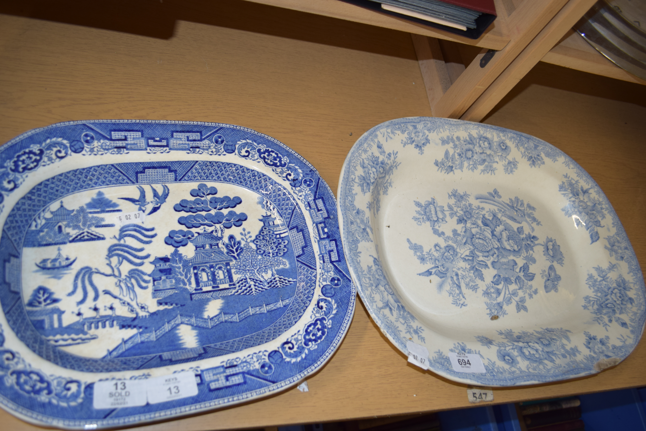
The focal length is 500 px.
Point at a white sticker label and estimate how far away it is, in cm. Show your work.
Pixel: (119, 393)
Edges: (94, 396), (145, 391)
Span in pixels = √((145 - 94)² + (396 - 391)²) = 51 px
Physical span ≈ 5.8 cm
Distance from the camera = focal length · physical span / span in pixels = 500 · 5.8 / 51 = 56.9 cm
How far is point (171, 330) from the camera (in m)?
0.641
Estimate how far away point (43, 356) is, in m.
0.572
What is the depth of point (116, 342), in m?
0.615
